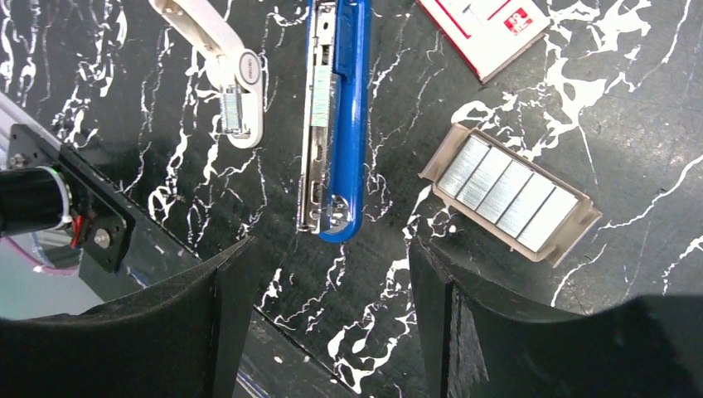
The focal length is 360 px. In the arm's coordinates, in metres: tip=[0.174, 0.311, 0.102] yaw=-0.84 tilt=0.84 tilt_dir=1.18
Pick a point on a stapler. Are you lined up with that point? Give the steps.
Stapler: at (330, 190)
Where the gripper would land if it went straight down: (399, 212)
Offset right in the image ~ -0.039 m
Offset up in the image ~ 0.015 m
Image right, in the arm's axes = (cos(yaw), sin(yaw)) = (cos(-0.84), sin(-0.84)) = (0.667, -0.745)
Image up, in the arm's axes = (-sin(yaw), cos(yaw)) = (0.745, 0.667)
Move = offset right * image right + offset up * image up = -0.039 * (0.667, -0.745) + 0.015 * (0.745, 0.667) = (-0.015, 0.039) m
Target = tip + move = (0.174, 0.311) + (-0.015, 0.039) = (0.159, 0.350) m
Distance to move = sqrt((-0.015)**2 + 0.039**2) = 0.042 m
Lined up (within 0.02 m)? 0.042 >= 0.02, so no
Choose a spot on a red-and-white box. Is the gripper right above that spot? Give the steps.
Red-and-white box: at (492, 28)
Where the gripper would land if it went straight down: (399, 212)
Offset right in the image ~ 0.053 m
Offset up in the image ~ 0.099 m
Image right, in the arm's axes = (cos(yaw), sin(yaw)) = (cos(-0.84), sin(-0.84)) = (0.667, -0.745)
Image up, in the arm's axes = (-sin(yaw), cos(yaw)) = (0.745, 0.667)
Move = offset right * image right + offset up * image up = 0.053 * (0.667, -0.745) + 0.099 * (0.745, 0.667) = (0.109, 0.027) m
Target = tip + move = (0.174, 0.311) + (0.109, 0.027) = (0.283, 0.338) m
Distance to move = sqrt(0.109**2 + 0.027**2) = 0.112 m
Lined up (within 0.02 m)? 0.112 >= 0.02, so no
